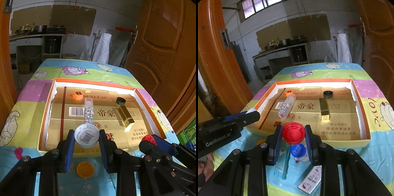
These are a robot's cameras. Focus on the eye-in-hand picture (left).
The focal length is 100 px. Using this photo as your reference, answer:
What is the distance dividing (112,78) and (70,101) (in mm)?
267

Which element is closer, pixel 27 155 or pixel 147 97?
pixel 27 155

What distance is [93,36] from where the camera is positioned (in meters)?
1.850

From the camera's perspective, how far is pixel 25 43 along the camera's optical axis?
1.123 meters

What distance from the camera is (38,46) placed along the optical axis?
1.310 metres

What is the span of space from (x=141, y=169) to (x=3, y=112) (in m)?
0.282

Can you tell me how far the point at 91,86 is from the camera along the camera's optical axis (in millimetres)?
332

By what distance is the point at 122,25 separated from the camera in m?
1.788

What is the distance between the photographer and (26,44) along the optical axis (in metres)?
1.132

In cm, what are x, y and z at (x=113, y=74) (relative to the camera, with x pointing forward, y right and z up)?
(51.5, 8.2, 12.3)

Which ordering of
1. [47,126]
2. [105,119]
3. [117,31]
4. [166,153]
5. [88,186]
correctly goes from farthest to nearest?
[117,31] > [105,119] > [47,126] > [88,186] > [166,153]

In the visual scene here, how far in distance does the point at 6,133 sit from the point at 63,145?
0.551 ft

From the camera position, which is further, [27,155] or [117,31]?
[117,31]

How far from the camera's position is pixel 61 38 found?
1364 mm

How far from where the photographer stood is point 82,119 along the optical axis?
226 mm

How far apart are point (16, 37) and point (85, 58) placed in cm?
123.8

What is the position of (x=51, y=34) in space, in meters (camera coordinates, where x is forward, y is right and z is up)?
(1.190, -0.674, 1.011)

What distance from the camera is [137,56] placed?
3.130 ft

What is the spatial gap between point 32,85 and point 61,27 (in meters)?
1.502

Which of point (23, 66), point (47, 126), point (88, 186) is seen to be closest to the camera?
point (88, 186)

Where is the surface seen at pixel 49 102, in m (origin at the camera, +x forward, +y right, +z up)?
(0.227, -0.119, -0.010)

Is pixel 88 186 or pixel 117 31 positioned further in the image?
pixel 117 31

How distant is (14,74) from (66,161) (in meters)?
2.077
